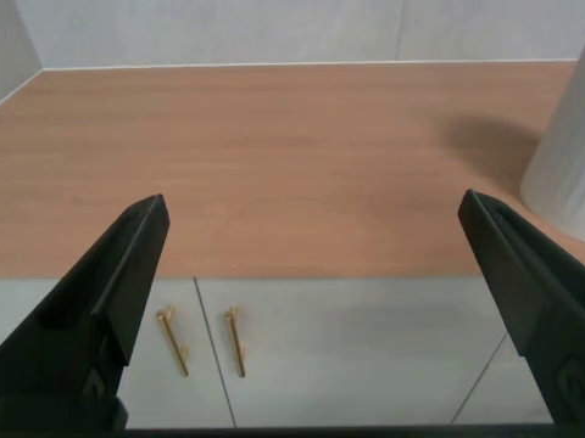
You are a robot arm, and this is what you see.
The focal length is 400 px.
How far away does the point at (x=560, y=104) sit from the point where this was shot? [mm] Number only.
415
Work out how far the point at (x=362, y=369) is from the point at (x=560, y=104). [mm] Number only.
427
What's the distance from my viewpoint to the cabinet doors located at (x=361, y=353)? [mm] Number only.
565
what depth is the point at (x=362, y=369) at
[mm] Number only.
600
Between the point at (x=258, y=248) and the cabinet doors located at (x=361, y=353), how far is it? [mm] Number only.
247
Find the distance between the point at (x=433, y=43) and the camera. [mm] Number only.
852
